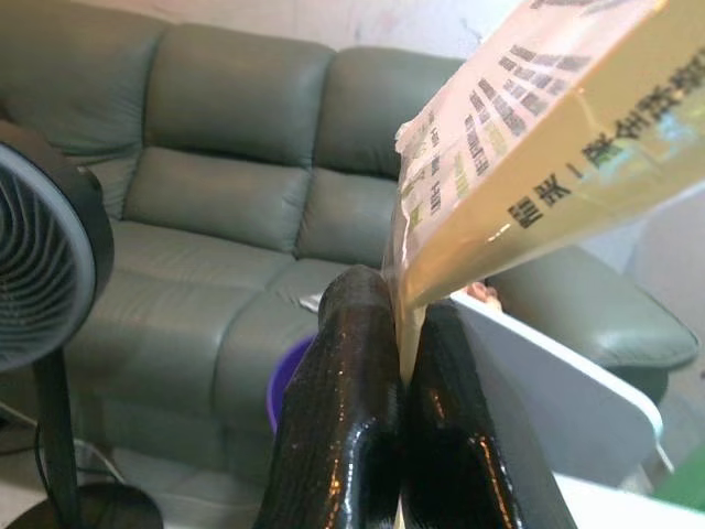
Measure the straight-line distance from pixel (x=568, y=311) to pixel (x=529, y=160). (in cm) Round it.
~86 cm
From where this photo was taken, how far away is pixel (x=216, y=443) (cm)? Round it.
86 cm, roughly.
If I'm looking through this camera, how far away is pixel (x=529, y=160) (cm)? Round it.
About 7 cm from the camera.
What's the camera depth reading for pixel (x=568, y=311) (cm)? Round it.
Somewhere near 83 cm.
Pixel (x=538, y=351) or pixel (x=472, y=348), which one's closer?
Pixel (x=472, y=348), it seems.
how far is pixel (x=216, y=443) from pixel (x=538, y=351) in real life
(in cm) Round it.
Looks like 64 cm.
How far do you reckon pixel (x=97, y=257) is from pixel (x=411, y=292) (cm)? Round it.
They're about 50 cm apart.
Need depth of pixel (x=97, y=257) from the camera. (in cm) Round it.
Estimated at 48 cm.
